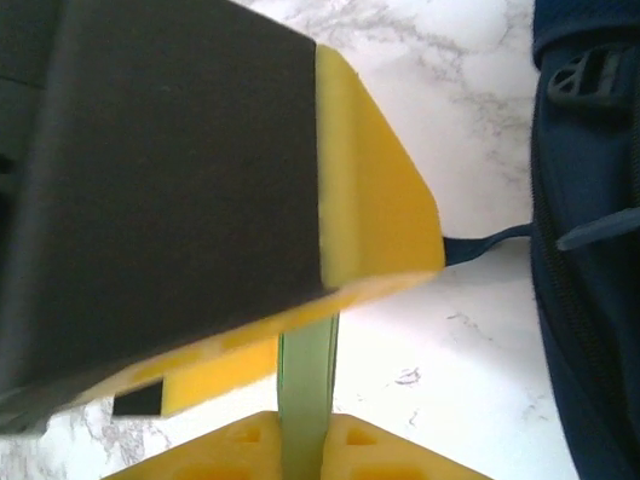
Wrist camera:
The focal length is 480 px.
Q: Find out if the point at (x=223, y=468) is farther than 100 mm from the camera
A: no
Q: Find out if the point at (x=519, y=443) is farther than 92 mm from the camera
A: yes
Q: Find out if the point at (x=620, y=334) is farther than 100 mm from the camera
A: yes
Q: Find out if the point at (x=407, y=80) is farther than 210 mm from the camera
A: yes
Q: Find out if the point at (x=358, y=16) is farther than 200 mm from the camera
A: yes
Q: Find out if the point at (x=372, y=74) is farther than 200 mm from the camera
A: yes
